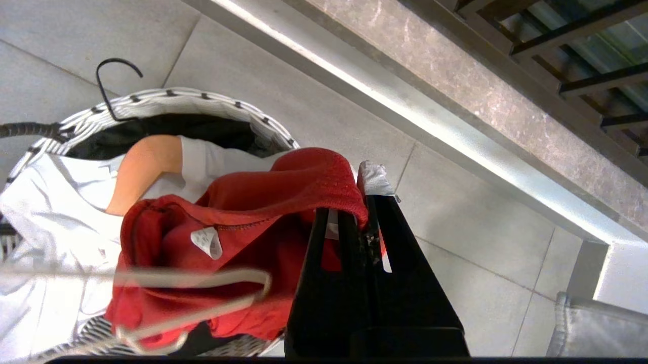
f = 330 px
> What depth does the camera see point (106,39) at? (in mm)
656 millimeters, roughly.
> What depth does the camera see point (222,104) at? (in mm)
410 millimeters, roughly.
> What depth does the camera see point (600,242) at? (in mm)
1079 millimeters, roughly.
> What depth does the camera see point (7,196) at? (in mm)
334 millimeters, roughly.
